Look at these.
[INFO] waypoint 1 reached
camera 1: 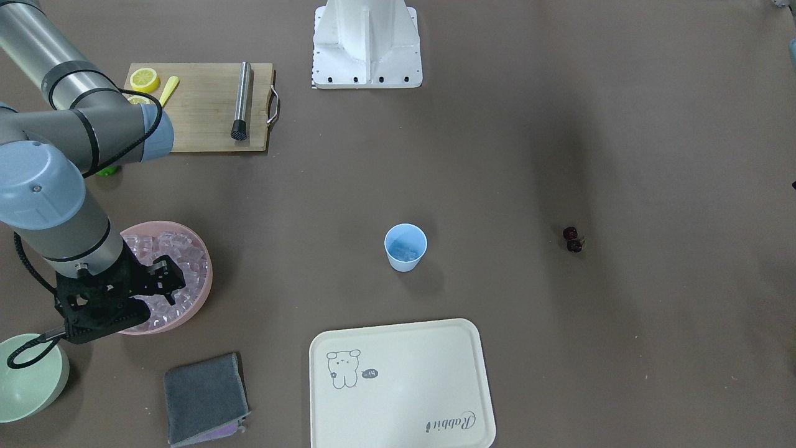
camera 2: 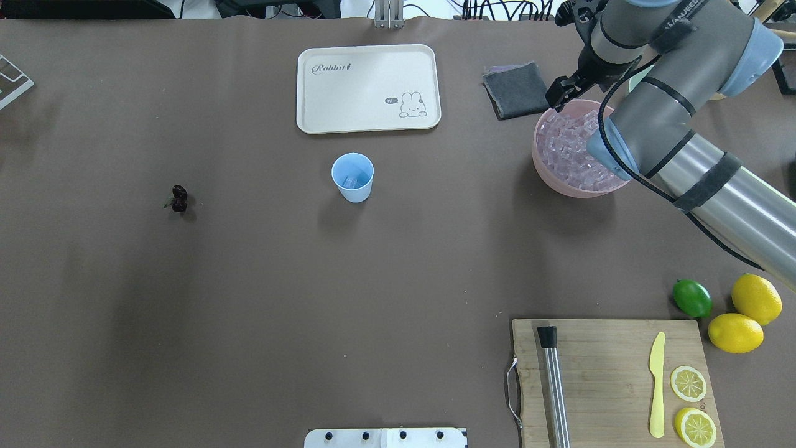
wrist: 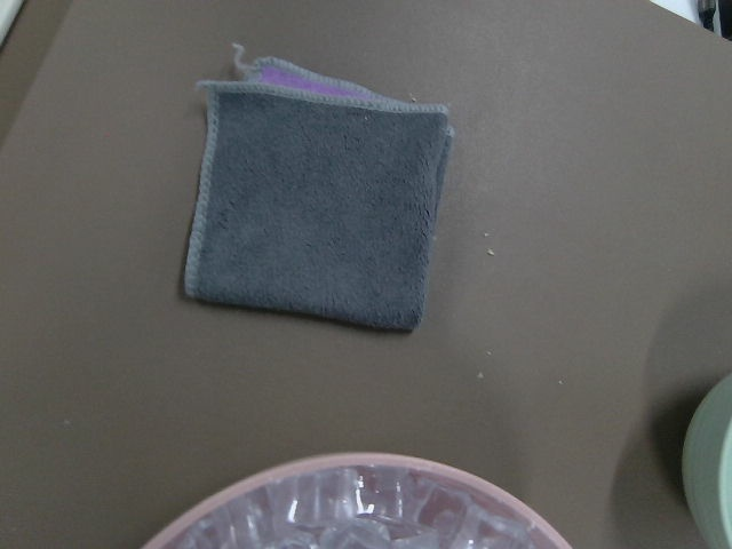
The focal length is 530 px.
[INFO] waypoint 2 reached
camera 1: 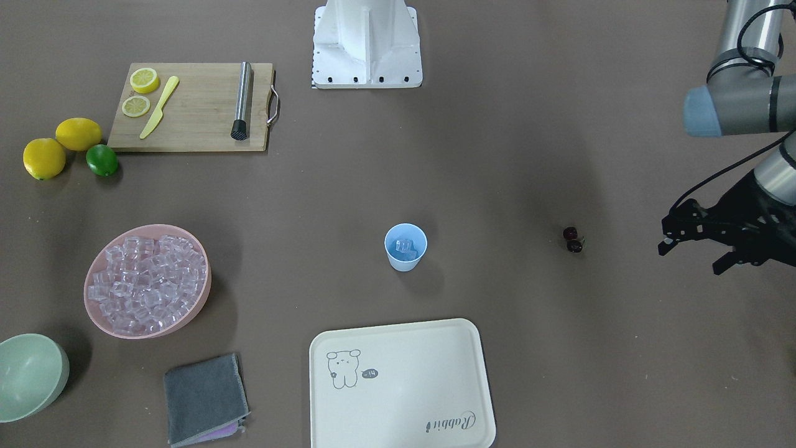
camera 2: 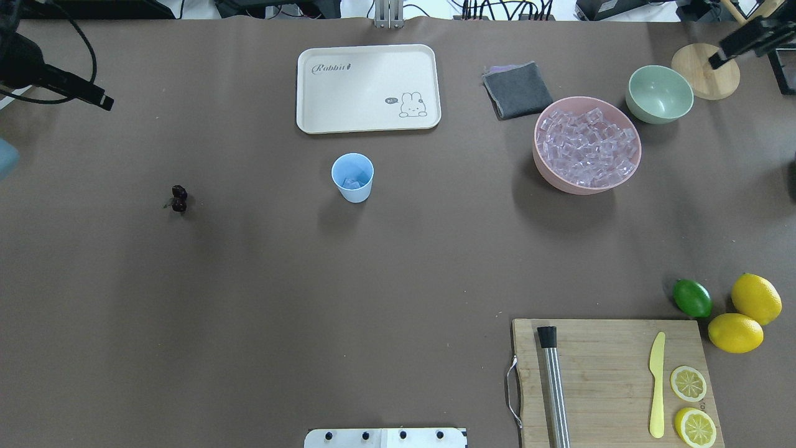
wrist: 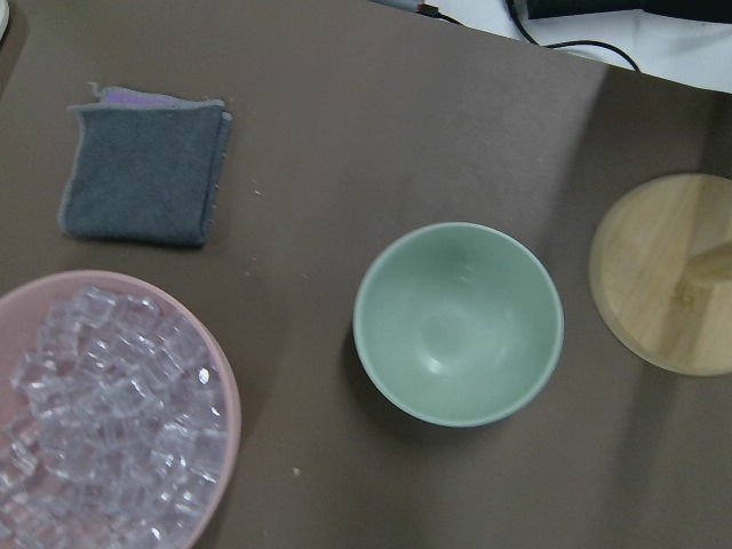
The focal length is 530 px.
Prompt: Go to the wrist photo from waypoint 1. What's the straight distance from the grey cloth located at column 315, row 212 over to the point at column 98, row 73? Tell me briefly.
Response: Straight line: 13.4 cm.

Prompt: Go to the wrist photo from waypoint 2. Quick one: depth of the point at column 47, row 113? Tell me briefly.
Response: That's 46.4 cm.

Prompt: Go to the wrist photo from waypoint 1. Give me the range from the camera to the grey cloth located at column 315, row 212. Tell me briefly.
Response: 27.5 cm, roughly.

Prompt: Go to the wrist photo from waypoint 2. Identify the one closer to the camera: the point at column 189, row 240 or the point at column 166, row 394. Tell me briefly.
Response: Going with the point at column 166, row 394.

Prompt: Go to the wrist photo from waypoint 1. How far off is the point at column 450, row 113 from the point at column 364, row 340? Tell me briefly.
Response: They're about 13.8 cm apart.

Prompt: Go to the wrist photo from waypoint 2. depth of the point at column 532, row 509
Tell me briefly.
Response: The camera is 37.3 cm from the point at column 532, row 509.

